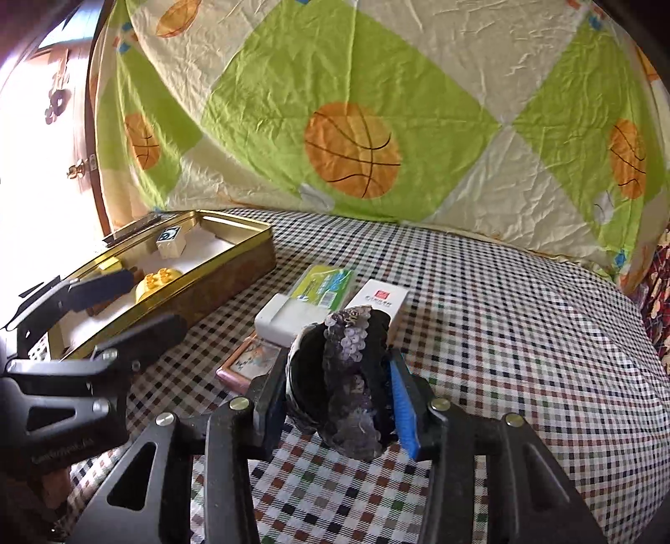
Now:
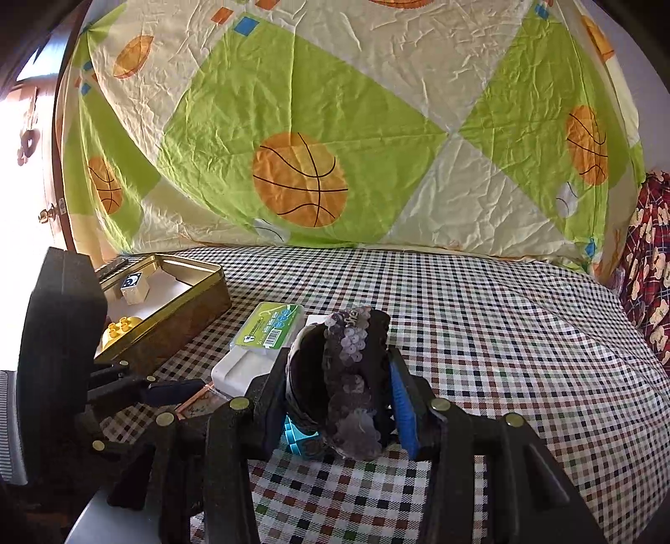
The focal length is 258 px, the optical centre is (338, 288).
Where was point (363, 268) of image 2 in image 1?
[408, 244]
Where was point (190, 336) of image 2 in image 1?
[232, 293]
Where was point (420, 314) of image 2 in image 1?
[464, 294]
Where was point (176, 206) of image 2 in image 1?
[218, 165]
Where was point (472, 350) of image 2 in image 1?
[512, 334]
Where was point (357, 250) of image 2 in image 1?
[402, 226]
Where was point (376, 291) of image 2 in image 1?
[422, 267]
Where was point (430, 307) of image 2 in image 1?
[473, 289]
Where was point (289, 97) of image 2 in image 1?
[349, 68]
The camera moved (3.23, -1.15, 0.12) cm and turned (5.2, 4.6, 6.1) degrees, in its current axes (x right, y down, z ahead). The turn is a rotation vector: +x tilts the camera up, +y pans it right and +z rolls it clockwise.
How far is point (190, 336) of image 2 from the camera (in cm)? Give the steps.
In image 1: (232, 293)
Lens distortion: too large to triangulate
Estimated depth ≈ 24.7 cm
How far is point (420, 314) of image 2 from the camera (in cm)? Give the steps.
In image 1: (464, 294)
Lens distortion: too large to triangulate
Estimated depth ≈ 28.0 cm
